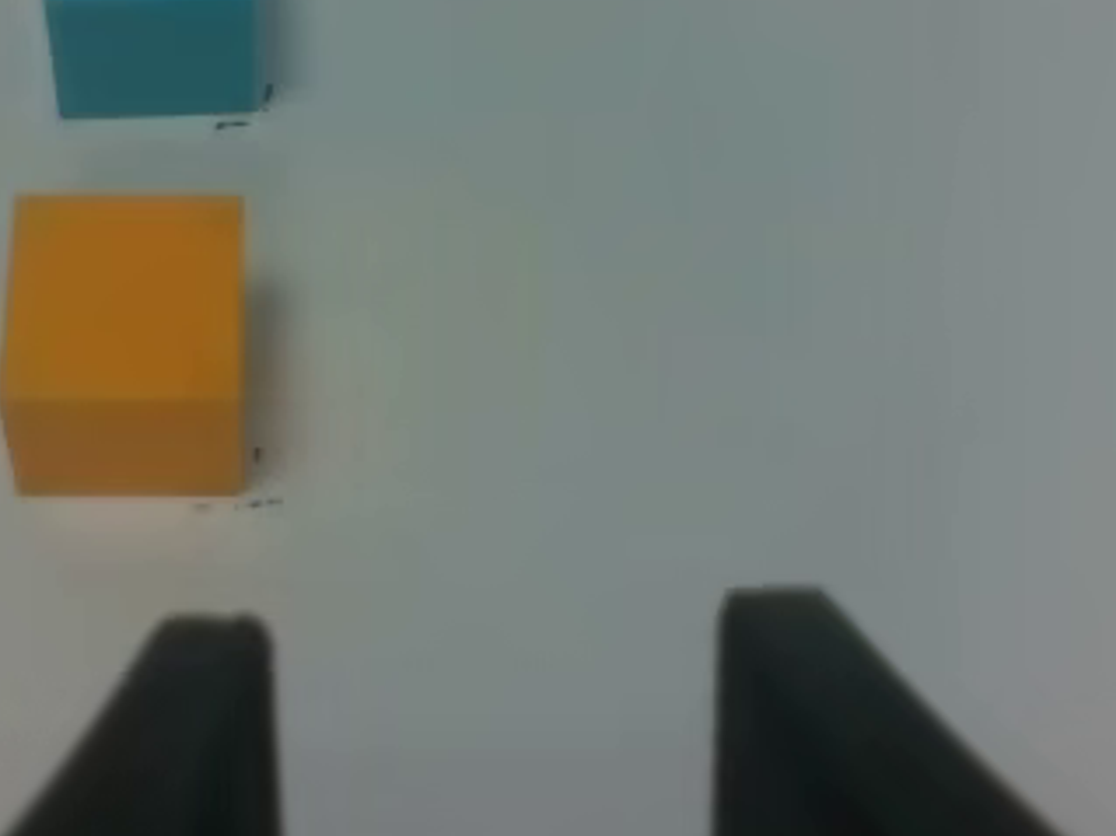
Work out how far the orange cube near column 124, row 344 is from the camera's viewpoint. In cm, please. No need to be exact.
36 cm

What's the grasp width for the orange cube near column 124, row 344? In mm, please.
41 mm

